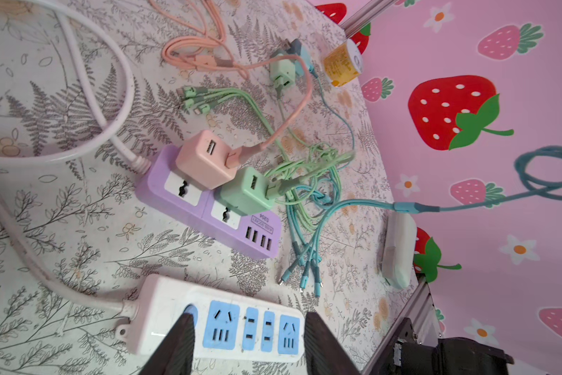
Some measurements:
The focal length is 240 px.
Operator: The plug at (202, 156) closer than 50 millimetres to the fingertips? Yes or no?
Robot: no
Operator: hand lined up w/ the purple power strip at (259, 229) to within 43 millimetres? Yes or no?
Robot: no
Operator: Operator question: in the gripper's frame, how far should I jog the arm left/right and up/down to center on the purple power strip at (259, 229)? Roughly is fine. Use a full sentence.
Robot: The alignment correction needed for the purple power strip at (259, 229) in the gripper's frame is 0.01 metres to the right and 0.07 metres down.
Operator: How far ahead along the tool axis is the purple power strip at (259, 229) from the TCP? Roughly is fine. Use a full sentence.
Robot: Counting only the direction the gripper points, the purple power strip at (259, 229) is ahead of the jaw tips by 0.16 metres.
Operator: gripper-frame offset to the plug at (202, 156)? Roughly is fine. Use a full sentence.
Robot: Measured from the fingertips in the end effector's frame, the plug at (202, 156) lies 0.03 metres to the left, 0.03 metres up and 0.11 metres forward.
